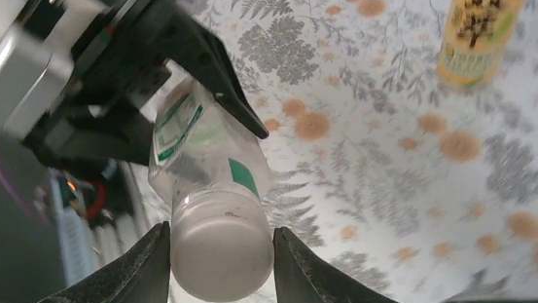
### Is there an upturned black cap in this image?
no

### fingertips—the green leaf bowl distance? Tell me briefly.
This image doesn't seem to have a green leaf bowl in it.

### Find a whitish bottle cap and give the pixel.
220,258

